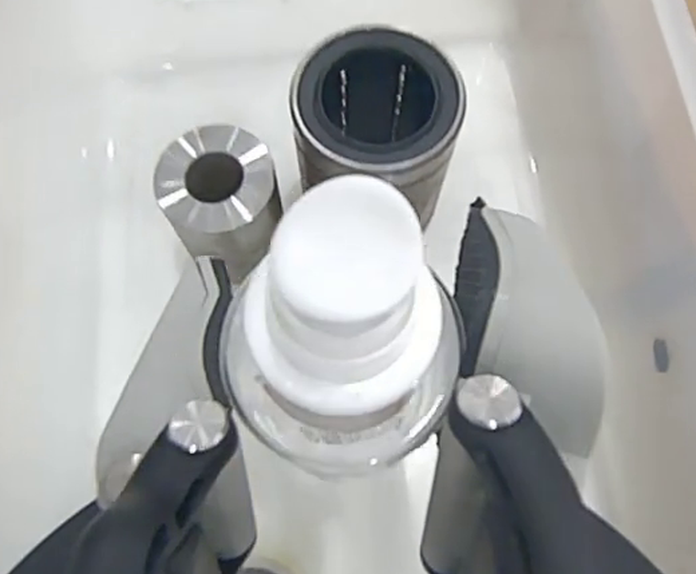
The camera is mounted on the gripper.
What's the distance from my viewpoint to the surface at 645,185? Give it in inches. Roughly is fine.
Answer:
7 inches
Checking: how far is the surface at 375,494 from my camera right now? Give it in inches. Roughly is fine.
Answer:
9 inches
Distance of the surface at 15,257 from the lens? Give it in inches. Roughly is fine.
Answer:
8 inches
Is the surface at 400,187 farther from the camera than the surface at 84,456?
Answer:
Nope
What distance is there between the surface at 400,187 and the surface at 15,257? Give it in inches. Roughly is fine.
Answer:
5 inches
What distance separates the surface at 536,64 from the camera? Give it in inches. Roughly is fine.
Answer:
10 inches
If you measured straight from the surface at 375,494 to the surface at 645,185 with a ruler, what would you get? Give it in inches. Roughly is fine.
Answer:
5 inches
